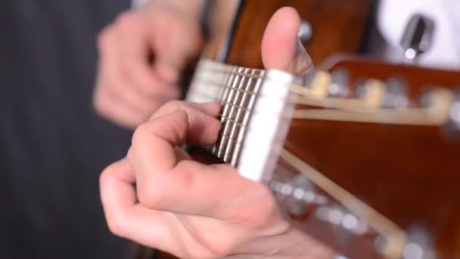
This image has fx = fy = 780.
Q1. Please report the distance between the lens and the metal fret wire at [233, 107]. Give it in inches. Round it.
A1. Depth: 15 inches.

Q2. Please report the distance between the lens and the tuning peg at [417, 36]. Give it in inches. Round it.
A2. Depth: 14 inches.

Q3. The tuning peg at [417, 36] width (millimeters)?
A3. It's about 13 millimeters across.

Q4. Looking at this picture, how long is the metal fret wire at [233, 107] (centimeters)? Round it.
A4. Roughly 4 centimeters at its longest.

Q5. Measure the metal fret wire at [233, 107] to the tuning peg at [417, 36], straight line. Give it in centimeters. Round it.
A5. I get 9 centimeters.

